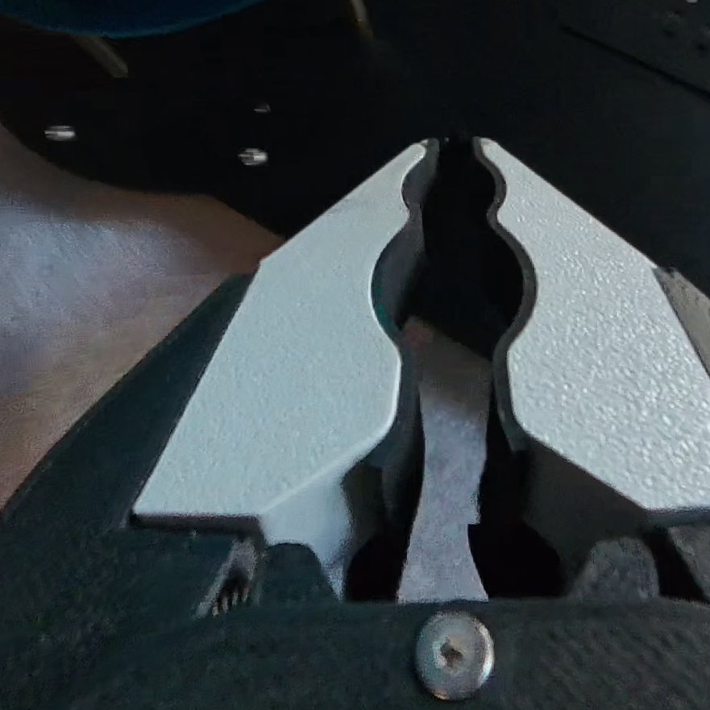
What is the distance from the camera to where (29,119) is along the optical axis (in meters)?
0.191

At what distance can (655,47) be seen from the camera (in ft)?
0.513

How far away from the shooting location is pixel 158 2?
0.136 metres

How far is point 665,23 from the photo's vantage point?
0.513 feet

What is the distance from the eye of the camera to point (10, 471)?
0.601 ft

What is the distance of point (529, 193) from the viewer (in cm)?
10.6

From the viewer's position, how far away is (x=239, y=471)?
76 mm

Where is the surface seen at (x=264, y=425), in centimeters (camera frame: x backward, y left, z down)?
(-7.9, 0.9, 0.6)

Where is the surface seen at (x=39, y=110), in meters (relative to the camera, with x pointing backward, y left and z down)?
(-0.190, 0.087, -0.072)

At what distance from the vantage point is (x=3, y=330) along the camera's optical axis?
189 millimetres

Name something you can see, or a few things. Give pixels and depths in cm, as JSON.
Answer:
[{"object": "black plate", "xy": [653, 99], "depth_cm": 15.5}]
